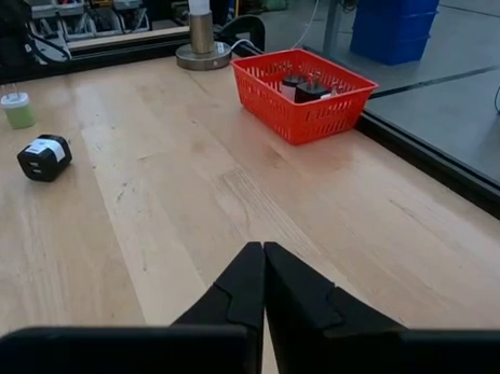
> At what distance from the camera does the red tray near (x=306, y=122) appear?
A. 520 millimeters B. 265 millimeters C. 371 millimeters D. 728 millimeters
C.
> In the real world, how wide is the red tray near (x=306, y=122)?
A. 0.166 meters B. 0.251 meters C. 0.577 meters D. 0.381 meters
A.
